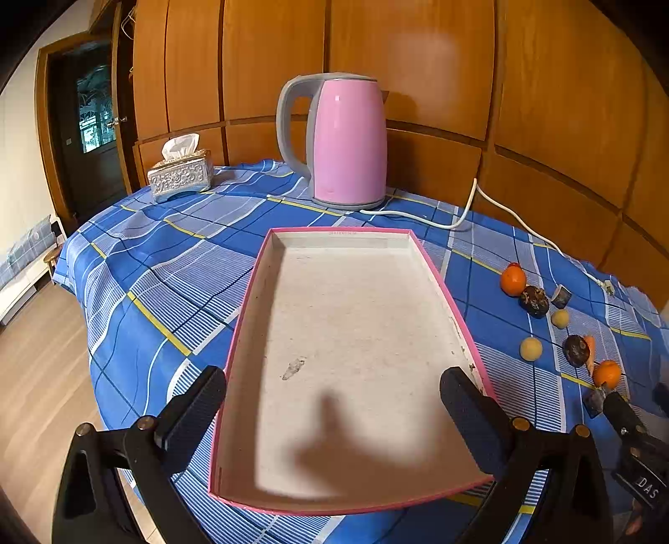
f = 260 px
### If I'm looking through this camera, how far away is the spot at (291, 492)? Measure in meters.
0.123 m from the camera.

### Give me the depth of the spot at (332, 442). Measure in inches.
About 6.0 in from the camera.

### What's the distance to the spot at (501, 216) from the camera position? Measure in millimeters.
Estimated at 458 mm.

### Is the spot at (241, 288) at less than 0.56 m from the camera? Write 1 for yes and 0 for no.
1

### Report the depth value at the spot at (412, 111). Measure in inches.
It's roughly 16.8 in from the lens.

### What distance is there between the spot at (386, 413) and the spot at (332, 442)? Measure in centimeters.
About 4.5 cm, straight-line.

